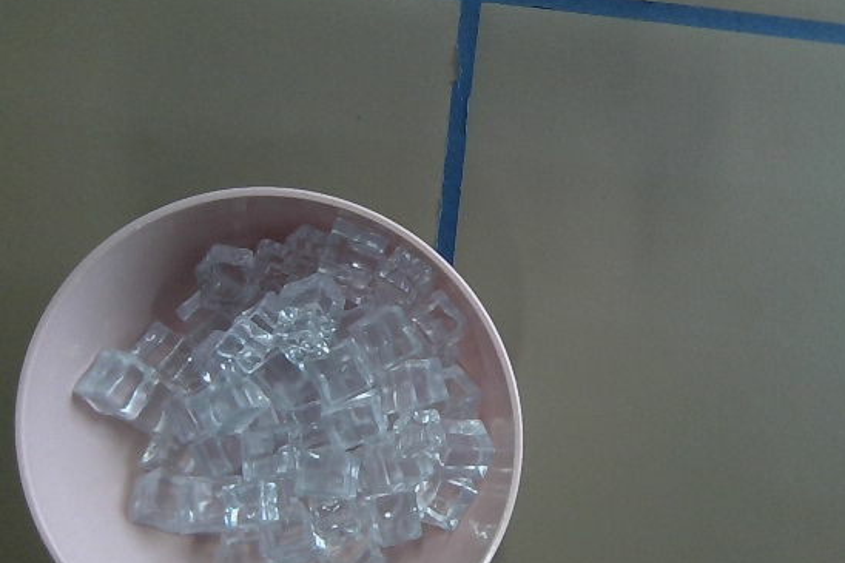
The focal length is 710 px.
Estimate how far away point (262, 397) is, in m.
0.319
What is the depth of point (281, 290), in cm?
33.0
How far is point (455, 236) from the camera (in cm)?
37.4
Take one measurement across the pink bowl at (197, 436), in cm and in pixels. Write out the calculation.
True size ≈ 20.0 cm
Edges: (18, 444), (520, 424)
Size in pixels = √((520 − 18)² + (444 − 424)²) = 502 px
